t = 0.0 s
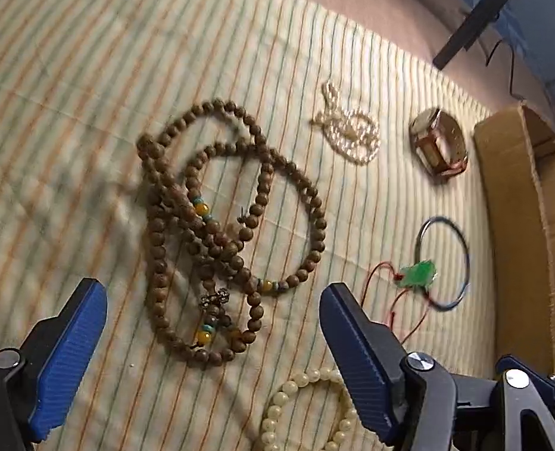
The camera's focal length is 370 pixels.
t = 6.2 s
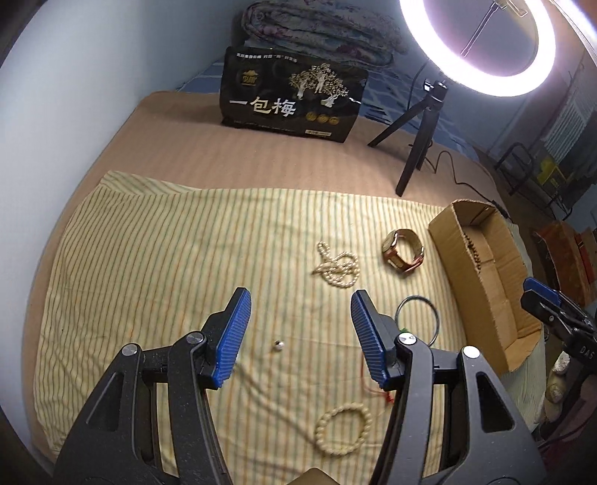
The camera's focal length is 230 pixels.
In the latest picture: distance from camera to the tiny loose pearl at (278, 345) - 193 millimetres
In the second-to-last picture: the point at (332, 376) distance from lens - 184 millimetres
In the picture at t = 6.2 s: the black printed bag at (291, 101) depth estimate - 327 millimetres
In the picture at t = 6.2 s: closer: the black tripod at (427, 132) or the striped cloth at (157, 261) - the striped cloth
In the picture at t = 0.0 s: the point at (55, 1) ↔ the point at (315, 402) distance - 269 millimetres
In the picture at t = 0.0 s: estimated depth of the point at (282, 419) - 172 millimetres
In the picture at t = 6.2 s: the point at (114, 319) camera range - 167 millimetres
